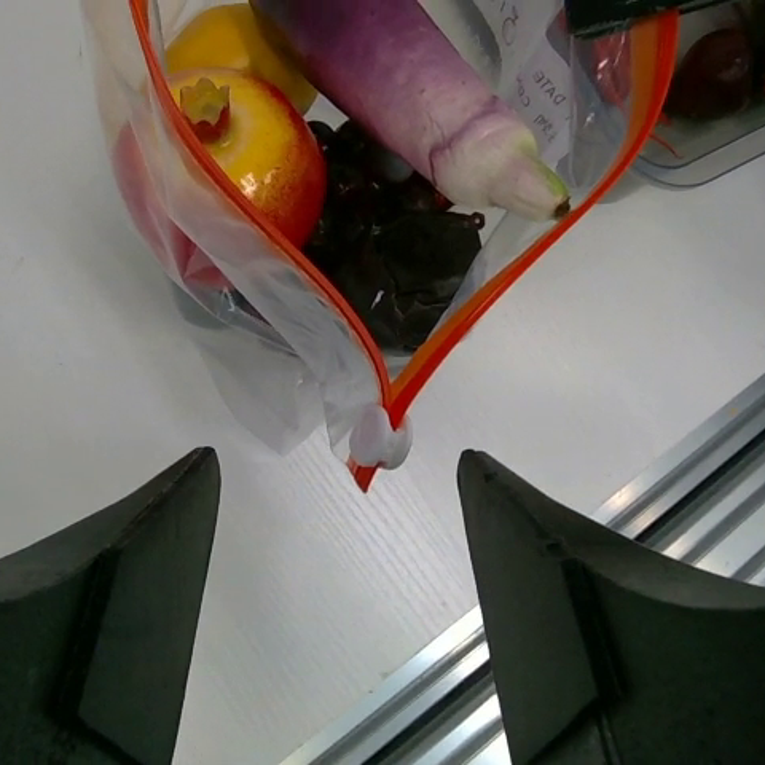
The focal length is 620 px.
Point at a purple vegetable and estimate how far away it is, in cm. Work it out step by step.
Position in the image: (375, 56)
Edge pixels: (375, 136), (462, 59)
Size in pixels = sqrt((462 - 375)^2 + (136 - 59)^2) = 116 px
Physical size ≈ 3.5 cm
Distance from the camera = focal length * physical size / size in pixels = 620 * 3.5 / 116 = 18.7 cm
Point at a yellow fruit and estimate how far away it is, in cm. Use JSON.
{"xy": [223, 39], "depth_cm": 23.0}
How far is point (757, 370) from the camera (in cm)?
40.6
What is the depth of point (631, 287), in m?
0.398
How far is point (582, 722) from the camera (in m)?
0.075
